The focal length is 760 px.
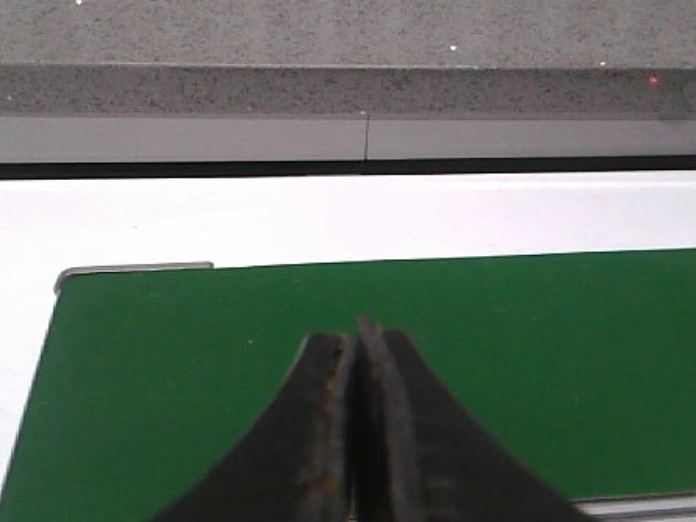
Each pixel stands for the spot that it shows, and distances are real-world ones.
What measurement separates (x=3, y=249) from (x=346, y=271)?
0.835 ft

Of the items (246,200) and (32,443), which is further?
(246,200)

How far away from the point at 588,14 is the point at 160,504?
0.53 m

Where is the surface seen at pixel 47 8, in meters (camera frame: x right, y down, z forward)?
(-0.237, -0.200, 0.598)

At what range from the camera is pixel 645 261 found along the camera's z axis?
1.399 ft

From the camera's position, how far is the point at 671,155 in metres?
0.63

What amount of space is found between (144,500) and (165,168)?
0.34m

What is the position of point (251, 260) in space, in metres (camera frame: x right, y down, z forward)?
(-0.066, -0.001, 0.524)

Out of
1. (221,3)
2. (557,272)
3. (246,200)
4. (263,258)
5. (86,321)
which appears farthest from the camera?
(221,3)

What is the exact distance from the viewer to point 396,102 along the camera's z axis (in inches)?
22.32

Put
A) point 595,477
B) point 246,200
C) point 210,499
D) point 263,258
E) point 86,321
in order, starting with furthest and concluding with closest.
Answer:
1. point 246,200
2. point 263,258
3. point 86,321
4. point 595,477
5. point 210,499

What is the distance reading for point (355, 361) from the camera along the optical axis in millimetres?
120

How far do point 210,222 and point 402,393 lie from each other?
0.47m

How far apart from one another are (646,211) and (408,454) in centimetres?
54.8

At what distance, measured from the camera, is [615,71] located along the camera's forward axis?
0.56 metres

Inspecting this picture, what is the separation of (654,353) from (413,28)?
13.17 inches

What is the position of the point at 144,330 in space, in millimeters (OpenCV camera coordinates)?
(-98, 33, 373)

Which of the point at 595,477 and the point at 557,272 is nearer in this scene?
the point at 595,477

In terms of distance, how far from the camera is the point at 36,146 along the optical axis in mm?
576

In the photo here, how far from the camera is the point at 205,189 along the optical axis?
58.5 cm

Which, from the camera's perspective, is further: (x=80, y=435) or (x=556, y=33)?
(x=556, y=33)

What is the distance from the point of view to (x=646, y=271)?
421 millimetres

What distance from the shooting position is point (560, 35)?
0.60 metres
